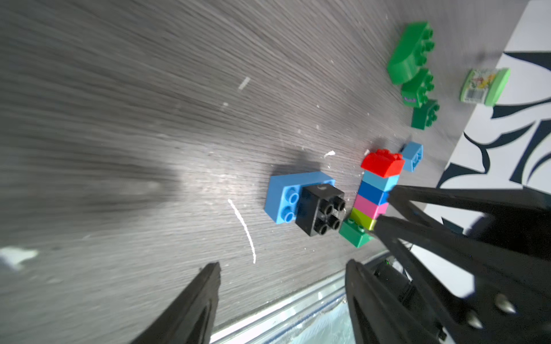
**Which one's nearer, the surface at (269, 198) or the surface at (300, 329)?
(A) the surface at (269, 198)
(B) the surface at (300, 329)**
A

**Is the surface at (381, 326) more than 5.7 in from where the picture was taken?
(A) Yes
(B) No**
B

**How far does the camera sit from the surface at (336, 101)?
(A) 4.1 in
(B) 6.8 in**
B

**farther from camera: the surface at (426, 135) than the surface at (400, 51)?
(A) No
(B) Yes**
B

**need distance the surface at (381, 326) to the surface at (426, 135)
(A) 15.9 in
(B) 32.5 in**
A

**Give me the depth of the surface at (154, 313).
(A) 5.3 in
(B) 8.4 in**
A

